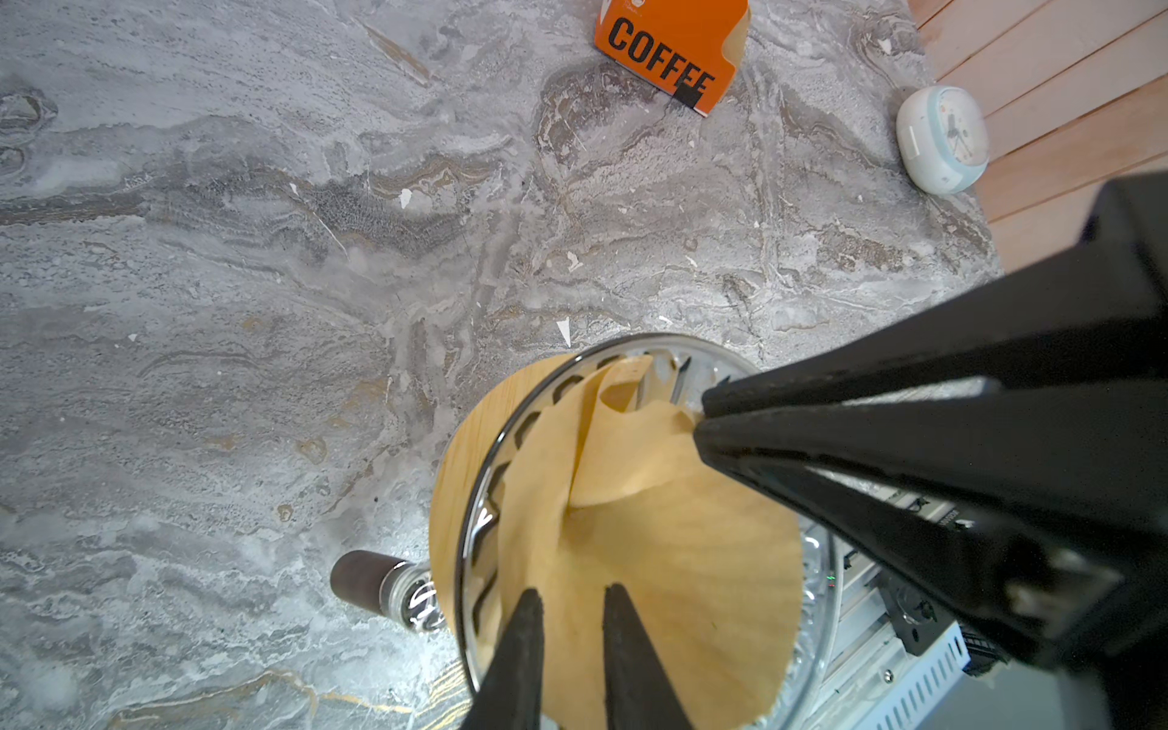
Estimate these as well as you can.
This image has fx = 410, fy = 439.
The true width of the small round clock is 8.7 centimeters.
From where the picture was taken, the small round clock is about 41.0 centimeters away.
